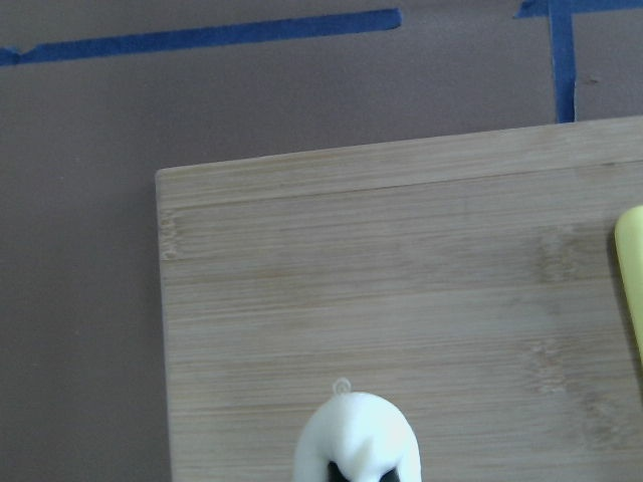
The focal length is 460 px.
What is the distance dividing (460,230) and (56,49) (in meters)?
0.222

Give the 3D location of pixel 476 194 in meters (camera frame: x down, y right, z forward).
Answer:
(-0.019, 0.066, 0.197)

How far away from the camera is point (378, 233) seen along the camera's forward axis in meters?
0.200

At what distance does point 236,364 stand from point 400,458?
0.295ft

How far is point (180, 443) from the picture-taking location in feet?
0.666

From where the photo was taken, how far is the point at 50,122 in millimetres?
237

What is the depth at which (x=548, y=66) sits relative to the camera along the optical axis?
0.703ft

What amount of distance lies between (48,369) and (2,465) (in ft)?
0.175

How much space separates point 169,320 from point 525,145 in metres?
0.173

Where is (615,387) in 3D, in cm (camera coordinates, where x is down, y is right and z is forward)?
(5.9, 11.8, 18.5)

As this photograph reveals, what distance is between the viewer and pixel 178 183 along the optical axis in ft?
0.695

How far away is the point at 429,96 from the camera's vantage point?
0.219 m

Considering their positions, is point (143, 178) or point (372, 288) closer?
point (372, 288)

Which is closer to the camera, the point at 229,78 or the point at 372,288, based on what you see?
the point at 372,288

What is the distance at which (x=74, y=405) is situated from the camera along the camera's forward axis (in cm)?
22.6

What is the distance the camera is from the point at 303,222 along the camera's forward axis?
0.668ft

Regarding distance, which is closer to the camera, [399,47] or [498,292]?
[498,292]

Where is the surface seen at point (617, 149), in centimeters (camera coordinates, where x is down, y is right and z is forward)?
(-3.8, 12.3, 19.2)

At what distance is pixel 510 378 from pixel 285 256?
0.106 meters

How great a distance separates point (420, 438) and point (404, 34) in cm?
18.3

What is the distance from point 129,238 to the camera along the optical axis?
0.228 meters
